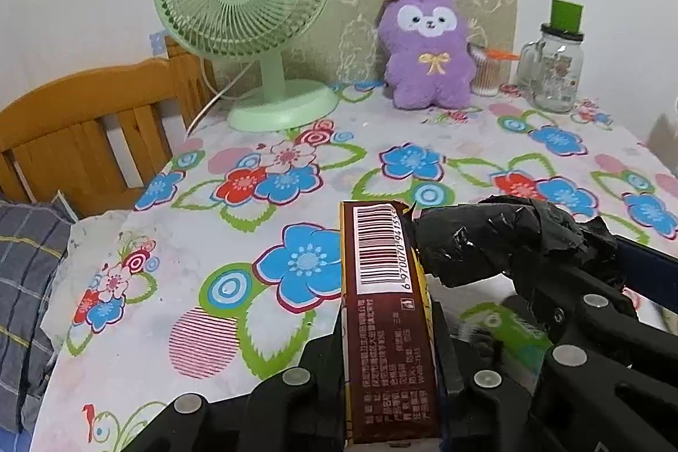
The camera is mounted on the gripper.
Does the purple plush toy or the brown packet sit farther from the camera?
It's the purple plush toy.
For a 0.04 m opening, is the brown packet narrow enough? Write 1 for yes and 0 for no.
1
